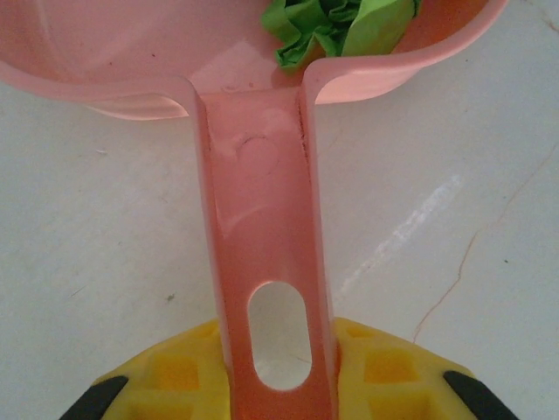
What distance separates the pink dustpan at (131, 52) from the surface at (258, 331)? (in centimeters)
Approximately 9.7 centimeters
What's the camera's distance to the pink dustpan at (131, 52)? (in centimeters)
Approximately 10.5 centimeters
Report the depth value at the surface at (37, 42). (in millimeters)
Approximately 100 millimeters
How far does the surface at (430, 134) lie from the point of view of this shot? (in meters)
Approximately 0.117 meters
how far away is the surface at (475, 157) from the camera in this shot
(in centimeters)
Approximately 12.0 centimeters
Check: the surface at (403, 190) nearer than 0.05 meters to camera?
No
